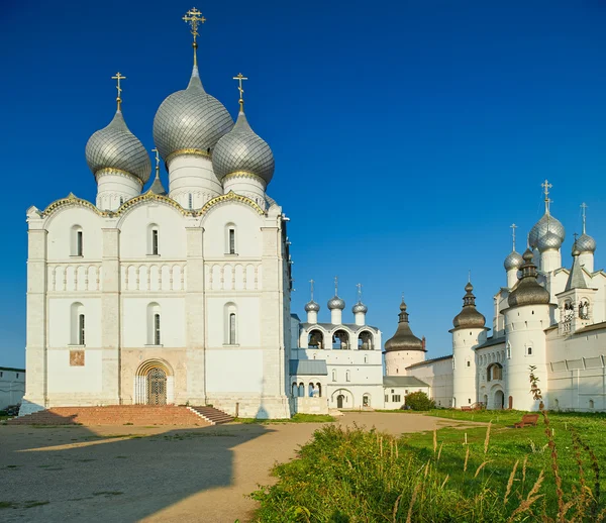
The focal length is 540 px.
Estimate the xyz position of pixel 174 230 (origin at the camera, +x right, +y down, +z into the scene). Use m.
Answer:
(-6.64, -1.59, 27.91)

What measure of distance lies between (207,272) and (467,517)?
24093 millimetres

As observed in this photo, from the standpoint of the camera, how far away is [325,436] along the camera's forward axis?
10609 millimetres

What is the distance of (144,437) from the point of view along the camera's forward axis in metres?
16.7

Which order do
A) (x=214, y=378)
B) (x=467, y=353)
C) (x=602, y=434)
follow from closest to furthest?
(x=602, y=434) < (x=214, y=378) < (x=467, y=353)

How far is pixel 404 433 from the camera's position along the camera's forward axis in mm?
17281

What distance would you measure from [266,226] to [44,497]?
20.8 meters

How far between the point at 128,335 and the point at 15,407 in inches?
450

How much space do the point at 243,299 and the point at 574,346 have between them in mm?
19554

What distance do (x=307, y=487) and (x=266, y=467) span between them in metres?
4.36

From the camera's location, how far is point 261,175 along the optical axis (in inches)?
1235

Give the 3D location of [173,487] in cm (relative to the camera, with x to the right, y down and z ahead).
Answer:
(-197, 343, 823)

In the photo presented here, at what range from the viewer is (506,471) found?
28.7 ft

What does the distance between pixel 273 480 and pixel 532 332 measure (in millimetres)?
30654

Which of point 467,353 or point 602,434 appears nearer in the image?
point 602,434

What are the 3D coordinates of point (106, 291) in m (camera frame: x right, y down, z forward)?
(-9.75, 1.48, 26.88)

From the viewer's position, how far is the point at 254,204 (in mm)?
27906

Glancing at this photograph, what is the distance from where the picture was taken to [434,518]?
156 inches

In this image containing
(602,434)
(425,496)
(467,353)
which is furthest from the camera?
(467,353)

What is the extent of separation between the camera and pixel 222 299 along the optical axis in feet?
88.8

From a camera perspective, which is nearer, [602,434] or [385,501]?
[385,501]

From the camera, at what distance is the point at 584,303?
108 ft

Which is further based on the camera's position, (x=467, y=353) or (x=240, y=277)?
(x=467, y=353)
